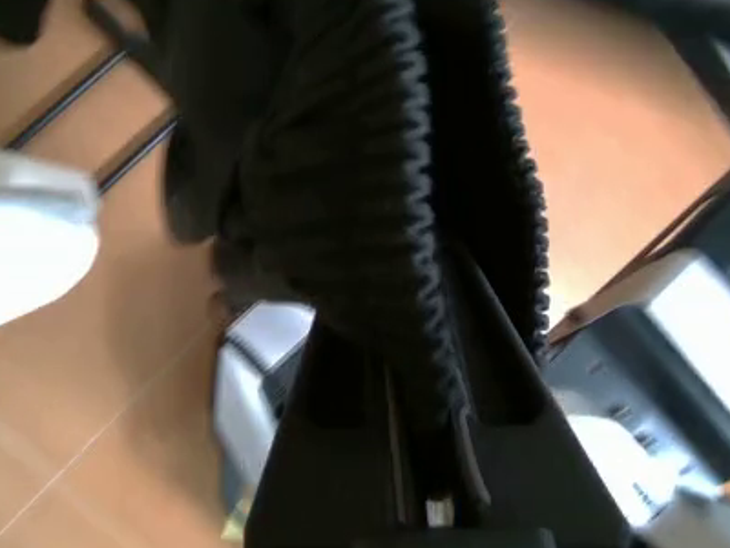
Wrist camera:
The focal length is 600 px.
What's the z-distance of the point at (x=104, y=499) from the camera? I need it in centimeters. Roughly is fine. Close to 114 centimeters.
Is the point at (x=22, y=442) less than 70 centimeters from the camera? No.
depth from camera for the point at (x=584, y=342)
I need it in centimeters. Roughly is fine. Maybe 41 centimeters.
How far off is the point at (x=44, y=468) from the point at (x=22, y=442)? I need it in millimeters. Best guess: 63 millimeters.
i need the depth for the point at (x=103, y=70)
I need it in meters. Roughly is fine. I'd say 1.13 meters.
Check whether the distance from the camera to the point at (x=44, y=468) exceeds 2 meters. No.
